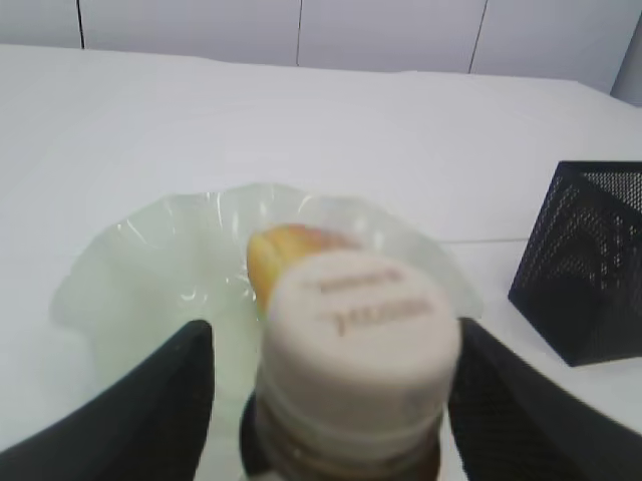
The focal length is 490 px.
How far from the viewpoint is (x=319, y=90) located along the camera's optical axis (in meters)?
0.802

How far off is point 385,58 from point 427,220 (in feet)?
2.277

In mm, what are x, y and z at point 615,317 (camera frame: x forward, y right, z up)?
(302, 178, -57)

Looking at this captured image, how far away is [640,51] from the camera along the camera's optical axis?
116.3cm

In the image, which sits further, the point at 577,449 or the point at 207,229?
the point at 207,229

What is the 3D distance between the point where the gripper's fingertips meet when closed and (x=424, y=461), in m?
0.042

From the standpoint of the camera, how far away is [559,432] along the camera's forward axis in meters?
0.073

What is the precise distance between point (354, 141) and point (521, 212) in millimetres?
220

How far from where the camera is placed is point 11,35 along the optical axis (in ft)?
2.704

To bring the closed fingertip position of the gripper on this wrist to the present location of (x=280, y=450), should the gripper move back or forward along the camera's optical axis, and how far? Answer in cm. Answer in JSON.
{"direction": "back", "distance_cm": 3.9}

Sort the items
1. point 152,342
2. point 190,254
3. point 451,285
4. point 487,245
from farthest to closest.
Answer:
1. point 487,245
2. point 190,254
3. point 451,285
4. point 152,342

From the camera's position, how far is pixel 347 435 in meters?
0.073

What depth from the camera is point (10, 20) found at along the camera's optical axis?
2.668ft

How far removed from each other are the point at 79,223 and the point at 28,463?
0.363 metres

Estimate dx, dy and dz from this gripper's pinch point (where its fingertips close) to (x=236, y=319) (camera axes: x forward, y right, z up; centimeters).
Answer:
(19.1, -5.6, -2.8)

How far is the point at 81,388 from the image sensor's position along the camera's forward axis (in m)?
0.261

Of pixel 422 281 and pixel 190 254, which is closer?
pixel 422 281

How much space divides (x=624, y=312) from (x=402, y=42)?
867 millimetres

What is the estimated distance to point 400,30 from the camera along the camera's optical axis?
103.6 cm

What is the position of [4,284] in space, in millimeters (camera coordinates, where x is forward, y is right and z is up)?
(323, -206, -39)

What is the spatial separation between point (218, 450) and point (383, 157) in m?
0.415

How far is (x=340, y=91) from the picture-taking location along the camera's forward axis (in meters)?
0.811

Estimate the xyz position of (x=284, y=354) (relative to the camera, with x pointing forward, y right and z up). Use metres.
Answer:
(0.075, -0.006, -0.020)

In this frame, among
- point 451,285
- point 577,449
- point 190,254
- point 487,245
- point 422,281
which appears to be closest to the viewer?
point 577,449

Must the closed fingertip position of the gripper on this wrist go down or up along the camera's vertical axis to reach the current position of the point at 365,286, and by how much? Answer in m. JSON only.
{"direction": "up", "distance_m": 0.021}

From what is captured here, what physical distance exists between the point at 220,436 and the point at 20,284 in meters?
0.180

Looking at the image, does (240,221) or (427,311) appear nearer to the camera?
(427,311)
